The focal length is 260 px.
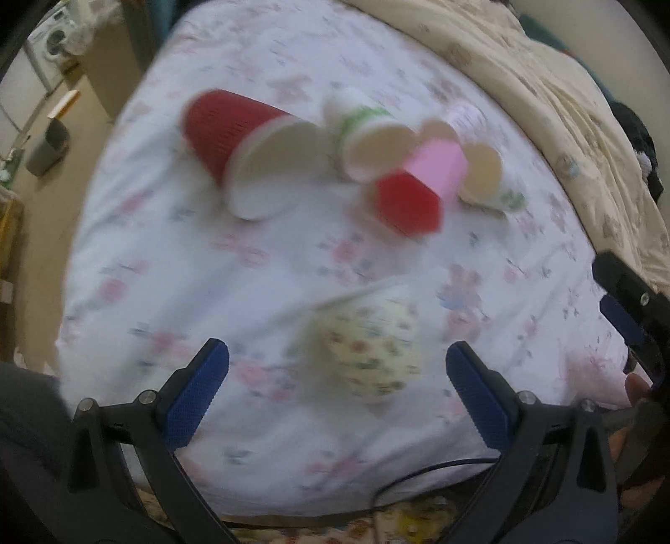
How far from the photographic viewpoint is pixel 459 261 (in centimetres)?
23.7

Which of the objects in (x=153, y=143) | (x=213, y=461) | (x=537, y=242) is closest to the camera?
(x=213, y=461)

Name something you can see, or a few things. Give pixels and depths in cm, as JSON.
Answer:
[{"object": "yellow cartoon-print paper cup", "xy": [369, 347], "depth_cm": 14.3}, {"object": "flowered bed sheet", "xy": [260, 268], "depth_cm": 19.5}]

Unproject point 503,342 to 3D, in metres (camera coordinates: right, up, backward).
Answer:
(0.167, -0.075, -0.212)

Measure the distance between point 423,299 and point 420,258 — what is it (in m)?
0.04

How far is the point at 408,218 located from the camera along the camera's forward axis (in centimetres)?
21.5

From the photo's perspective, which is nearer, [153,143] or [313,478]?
[313,478]

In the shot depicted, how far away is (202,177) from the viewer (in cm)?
20.2

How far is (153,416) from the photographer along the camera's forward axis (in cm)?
5.4

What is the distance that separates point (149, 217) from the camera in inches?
6.95

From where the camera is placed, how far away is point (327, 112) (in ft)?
0.71

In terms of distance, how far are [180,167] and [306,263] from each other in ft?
0.51

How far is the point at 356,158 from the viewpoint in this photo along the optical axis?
0.20 m

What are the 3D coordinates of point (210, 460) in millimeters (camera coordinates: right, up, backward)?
(-93, -140, -133)

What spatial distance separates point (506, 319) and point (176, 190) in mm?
346

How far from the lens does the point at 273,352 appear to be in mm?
177

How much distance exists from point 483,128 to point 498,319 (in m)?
0.22

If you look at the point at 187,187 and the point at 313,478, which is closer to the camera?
the point at 313,478
